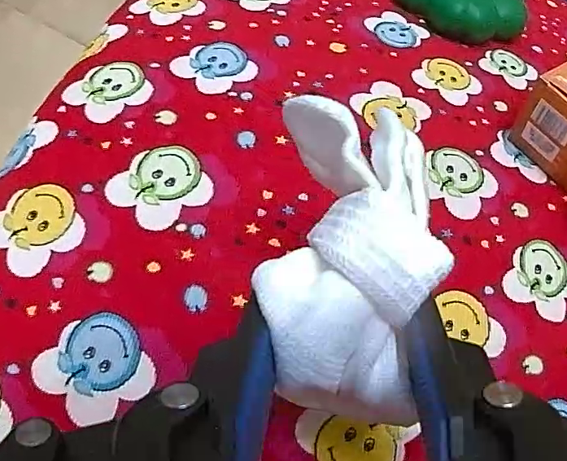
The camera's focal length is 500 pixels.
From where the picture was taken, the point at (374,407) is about 10.2 cm away.
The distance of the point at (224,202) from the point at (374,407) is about 10.8 cm.
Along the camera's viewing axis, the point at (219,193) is 19.1 cm out.
